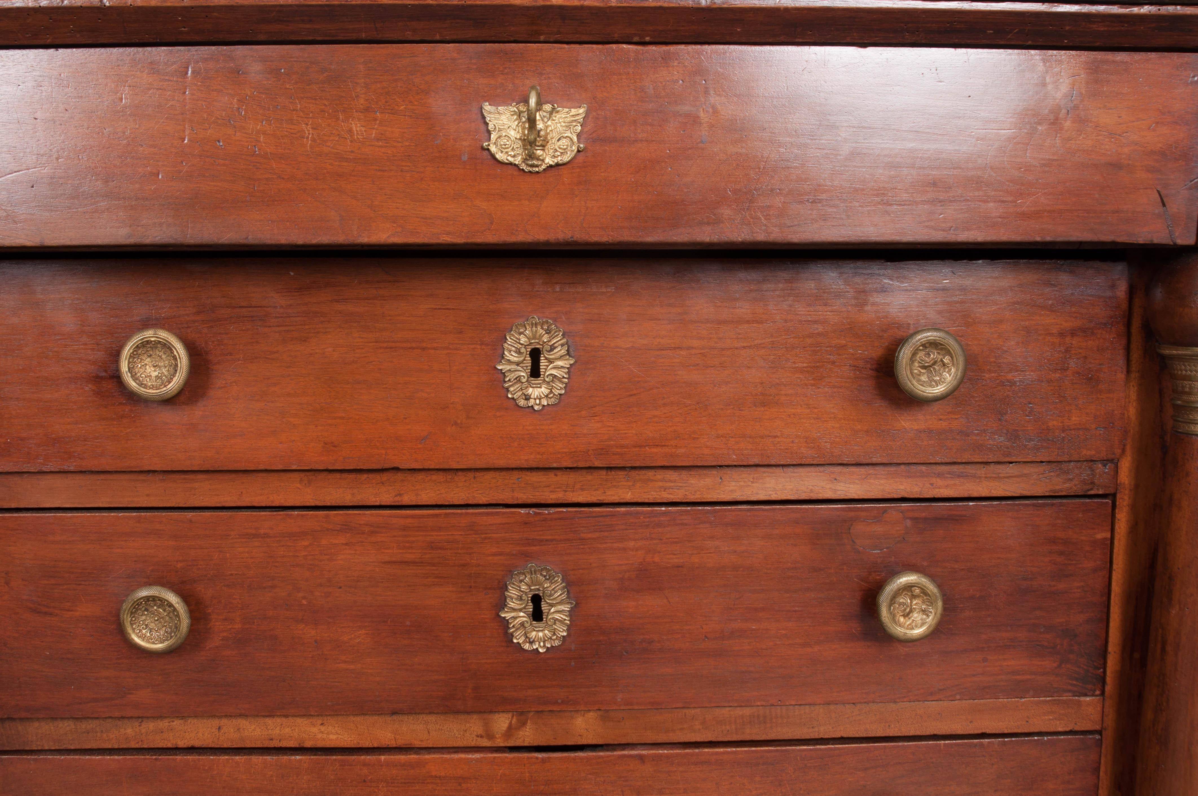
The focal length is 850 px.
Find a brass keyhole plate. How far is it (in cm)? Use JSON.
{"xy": [529, 607], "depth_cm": 64.6}
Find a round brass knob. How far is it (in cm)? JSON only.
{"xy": [930, 364], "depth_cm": 60.9}
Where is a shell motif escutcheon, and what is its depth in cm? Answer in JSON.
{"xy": [536, 363], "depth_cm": 63.8}
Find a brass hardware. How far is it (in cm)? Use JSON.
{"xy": [533, 133], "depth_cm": 56.3}
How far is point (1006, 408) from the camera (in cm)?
63.6
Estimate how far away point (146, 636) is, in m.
0.627
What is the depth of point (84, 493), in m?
0.633
